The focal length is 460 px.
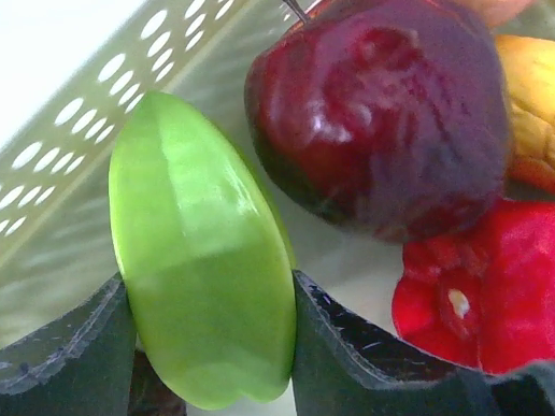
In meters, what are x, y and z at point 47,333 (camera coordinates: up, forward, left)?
(-0.025, 0.085, 0.045)

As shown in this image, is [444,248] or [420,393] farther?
[444,248]

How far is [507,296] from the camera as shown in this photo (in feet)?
0.486

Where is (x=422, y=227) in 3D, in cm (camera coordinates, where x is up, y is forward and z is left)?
(-0.6, 14.5, -4.2)

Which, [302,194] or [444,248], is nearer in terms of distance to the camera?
[302,194]

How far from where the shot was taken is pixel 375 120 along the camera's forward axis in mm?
126

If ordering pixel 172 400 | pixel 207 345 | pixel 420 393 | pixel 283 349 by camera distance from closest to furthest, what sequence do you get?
pixel 420 393
pixel 283 349
pixel 207 345
pixel 172 400

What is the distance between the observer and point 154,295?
114 millimetres

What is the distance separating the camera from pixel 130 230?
117 millimetres

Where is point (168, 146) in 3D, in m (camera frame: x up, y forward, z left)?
(0.016, 0.119, 0.029)

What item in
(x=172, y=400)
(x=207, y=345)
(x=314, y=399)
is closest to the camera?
(x=314, y=399)

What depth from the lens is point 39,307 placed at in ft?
0.561

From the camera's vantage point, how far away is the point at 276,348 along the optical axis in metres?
0.106

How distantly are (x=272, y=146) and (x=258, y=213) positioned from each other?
0.096ft

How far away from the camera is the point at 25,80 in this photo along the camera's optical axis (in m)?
0.165

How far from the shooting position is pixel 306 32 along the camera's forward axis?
0.131 meters

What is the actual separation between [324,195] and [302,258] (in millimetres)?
59

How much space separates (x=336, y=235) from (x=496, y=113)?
7.9 centimetres

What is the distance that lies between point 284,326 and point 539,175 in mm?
130

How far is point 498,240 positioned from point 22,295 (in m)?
0.171

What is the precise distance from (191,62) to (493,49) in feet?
0.328

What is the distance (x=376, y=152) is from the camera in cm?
12.9

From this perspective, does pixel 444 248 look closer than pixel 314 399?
No
